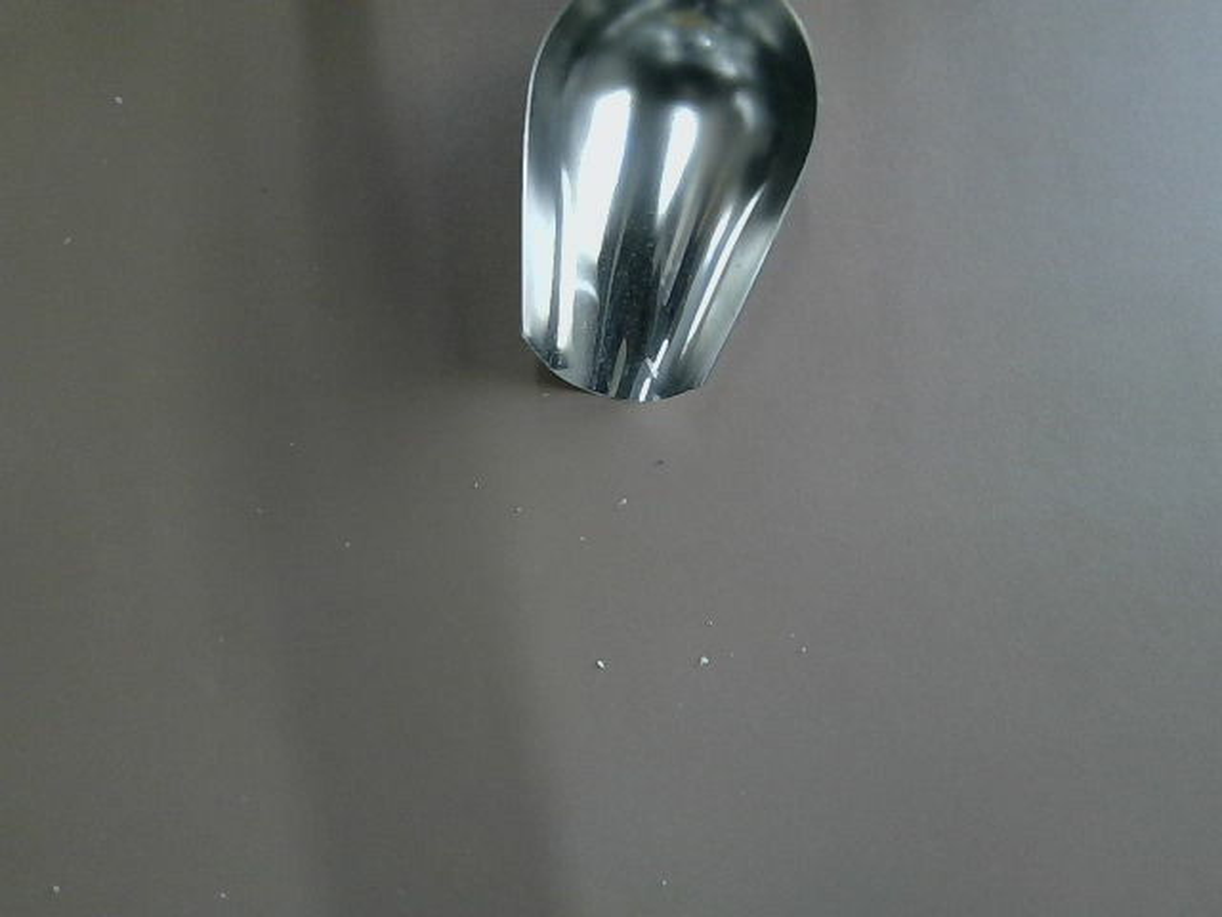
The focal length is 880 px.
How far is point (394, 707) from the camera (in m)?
0.338
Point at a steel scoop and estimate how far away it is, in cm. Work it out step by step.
Position in the image: (659, 191)
Opposite edges: (522, 201), (791, 201)
Size in pixels = 791 - 522 = 269 px
Physical size ≈ 9.2 cm
Depth = focal length · physical size / size in pixels = 880 · 9.2 / 269 = 30.1 cm
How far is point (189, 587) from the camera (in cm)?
33.8
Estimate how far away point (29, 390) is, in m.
0.337
